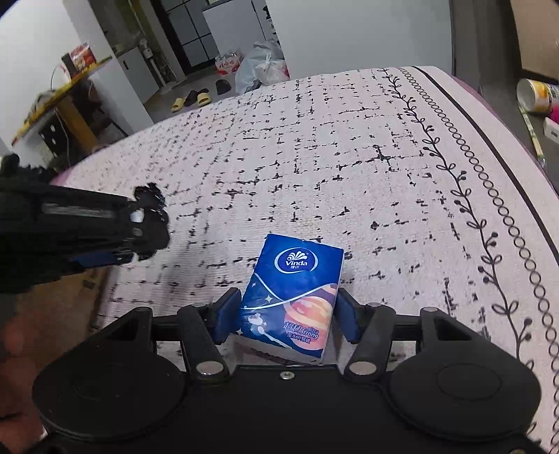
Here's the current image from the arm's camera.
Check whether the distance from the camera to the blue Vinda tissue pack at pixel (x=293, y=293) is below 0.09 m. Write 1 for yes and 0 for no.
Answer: 0
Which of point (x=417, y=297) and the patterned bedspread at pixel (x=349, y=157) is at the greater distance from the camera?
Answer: the patterned bedspread at pixel (x=349, y=157)
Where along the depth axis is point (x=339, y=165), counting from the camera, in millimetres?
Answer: around 238 mm
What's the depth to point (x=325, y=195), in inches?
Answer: around 8.7 in
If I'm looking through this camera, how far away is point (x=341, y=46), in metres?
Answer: around 1.028 m
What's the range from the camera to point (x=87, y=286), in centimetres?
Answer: around 19.0 cm
